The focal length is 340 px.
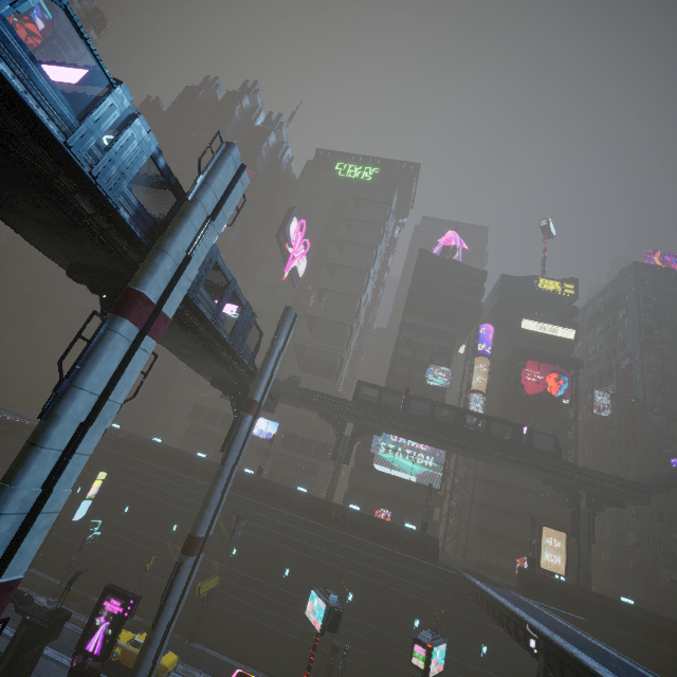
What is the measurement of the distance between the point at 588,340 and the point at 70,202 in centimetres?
7606

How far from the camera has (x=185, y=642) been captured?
95.9 feet

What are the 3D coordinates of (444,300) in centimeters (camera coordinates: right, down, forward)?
(1734, -613, 5522)

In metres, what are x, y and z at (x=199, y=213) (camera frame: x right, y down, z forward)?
(-5.66, -5.10, 13.77)

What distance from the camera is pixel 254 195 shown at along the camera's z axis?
246 ft

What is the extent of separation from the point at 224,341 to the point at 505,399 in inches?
1761

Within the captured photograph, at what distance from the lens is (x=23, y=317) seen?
5994cm

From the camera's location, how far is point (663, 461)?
42406 mm

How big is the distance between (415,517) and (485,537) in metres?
8.39

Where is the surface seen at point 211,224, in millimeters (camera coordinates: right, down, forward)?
(-5537, -4939, 14703)

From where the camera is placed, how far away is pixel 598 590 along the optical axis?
1784 inches

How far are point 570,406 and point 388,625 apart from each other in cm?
3469

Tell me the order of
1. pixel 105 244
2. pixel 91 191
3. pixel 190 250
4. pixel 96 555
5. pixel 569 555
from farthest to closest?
pixel 569 555, pixel 96 555, pixel 190 250, pixel 105 244, pixel 91 191

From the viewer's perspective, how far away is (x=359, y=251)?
67.1 meters

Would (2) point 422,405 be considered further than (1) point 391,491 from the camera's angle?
Yes

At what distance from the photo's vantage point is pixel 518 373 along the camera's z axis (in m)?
50.2

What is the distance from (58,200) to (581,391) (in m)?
74.1

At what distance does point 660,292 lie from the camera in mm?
54188

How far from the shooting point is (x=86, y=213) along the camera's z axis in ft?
35.4

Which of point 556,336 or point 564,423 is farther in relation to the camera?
point 556,336

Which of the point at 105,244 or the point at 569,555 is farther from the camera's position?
the point at 569,555

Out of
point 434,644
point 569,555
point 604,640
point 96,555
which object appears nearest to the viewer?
point 434,644

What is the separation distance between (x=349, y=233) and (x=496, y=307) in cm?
3158
